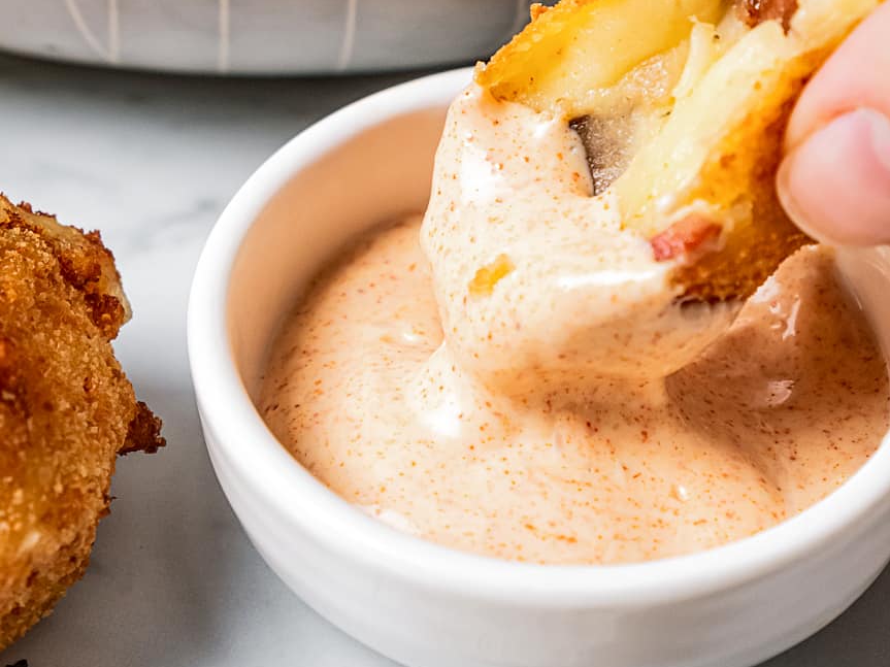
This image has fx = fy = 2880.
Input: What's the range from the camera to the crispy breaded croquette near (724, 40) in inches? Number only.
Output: 10.9
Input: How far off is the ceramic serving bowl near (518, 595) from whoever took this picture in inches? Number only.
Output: 10.1
